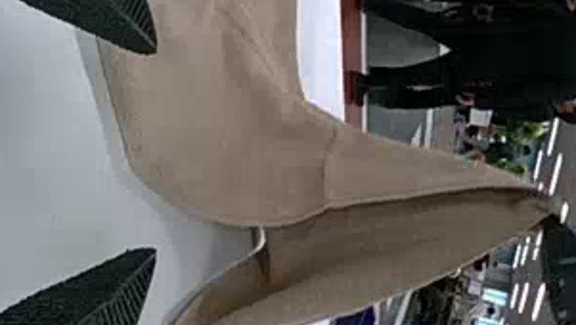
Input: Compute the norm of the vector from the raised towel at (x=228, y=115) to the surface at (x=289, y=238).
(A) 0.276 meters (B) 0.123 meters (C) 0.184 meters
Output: B
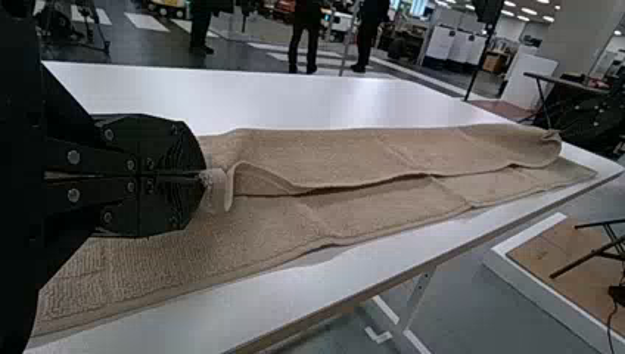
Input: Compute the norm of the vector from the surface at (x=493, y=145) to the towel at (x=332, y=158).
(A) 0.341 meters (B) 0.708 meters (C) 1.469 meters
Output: A
